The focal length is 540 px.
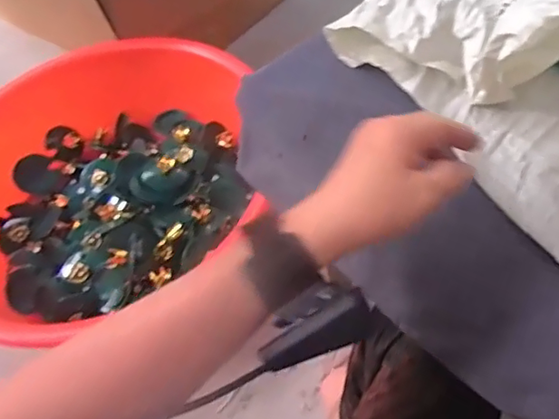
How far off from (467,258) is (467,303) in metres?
0.033

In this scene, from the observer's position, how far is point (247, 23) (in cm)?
123.6

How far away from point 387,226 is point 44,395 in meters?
0.202

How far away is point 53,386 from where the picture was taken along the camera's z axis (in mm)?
316

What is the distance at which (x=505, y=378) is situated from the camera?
364mm

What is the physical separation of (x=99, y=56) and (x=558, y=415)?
0.991 metres

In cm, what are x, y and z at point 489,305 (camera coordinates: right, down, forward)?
(15.5, 7.0, 38.6)

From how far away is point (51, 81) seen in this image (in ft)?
3.426

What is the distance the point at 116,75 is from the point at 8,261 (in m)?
0.390

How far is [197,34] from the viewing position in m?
1.168

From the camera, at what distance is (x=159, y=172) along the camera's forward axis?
3.300 ft

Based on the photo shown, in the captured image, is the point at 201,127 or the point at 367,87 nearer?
the point at 367,87

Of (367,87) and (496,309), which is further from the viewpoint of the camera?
(367,87)

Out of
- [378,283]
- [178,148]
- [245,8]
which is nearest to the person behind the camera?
[378,283]

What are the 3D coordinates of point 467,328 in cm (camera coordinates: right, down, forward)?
(13.8, 8.5, 38.8)

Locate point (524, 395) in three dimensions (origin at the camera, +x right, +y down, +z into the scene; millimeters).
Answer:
(163, 122, 353)

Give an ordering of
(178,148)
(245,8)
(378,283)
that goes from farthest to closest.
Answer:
(245,8)
(178,148)
(378,283)

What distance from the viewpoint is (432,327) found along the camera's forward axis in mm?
398

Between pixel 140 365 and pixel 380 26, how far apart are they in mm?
349

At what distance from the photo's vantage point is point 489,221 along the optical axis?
39.6cm

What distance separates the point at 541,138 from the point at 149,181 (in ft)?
2.353

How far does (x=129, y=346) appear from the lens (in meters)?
0.320

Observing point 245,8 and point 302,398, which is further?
point 245,8
